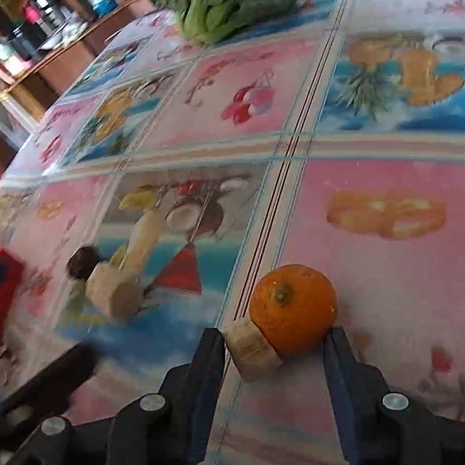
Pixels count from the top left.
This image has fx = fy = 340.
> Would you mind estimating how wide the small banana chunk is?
It measures about 1.3cm.
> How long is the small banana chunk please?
Somewhere around 2.2cm.
